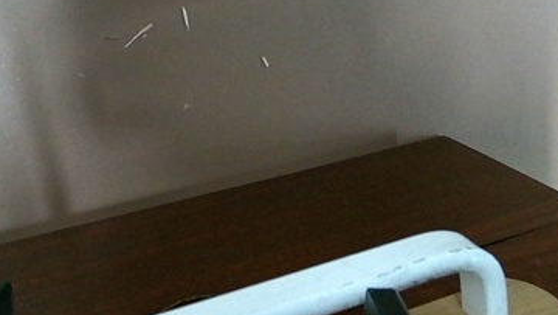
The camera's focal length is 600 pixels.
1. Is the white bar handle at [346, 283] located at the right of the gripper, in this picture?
yes
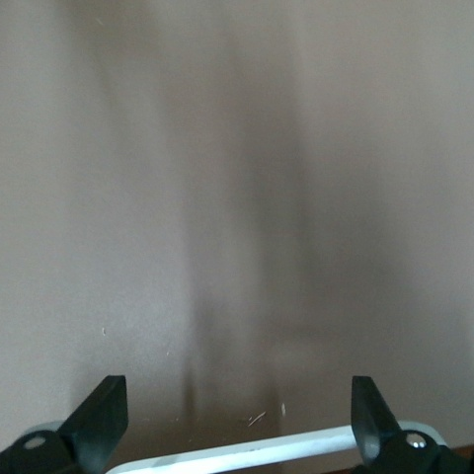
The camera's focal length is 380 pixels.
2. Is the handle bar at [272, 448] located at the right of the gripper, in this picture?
yes
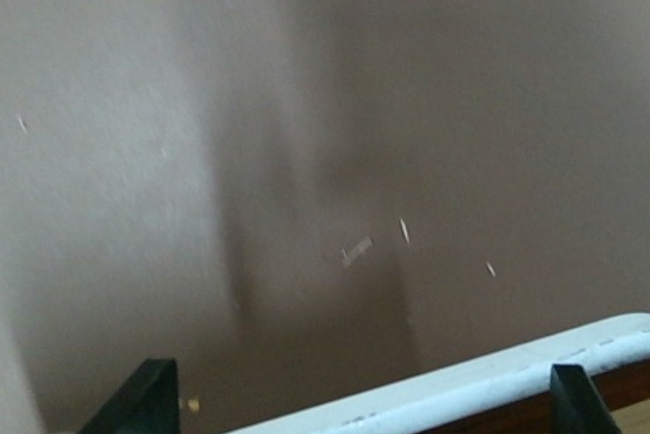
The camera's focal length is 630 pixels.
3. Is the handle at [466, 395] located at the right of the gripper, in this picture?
yes
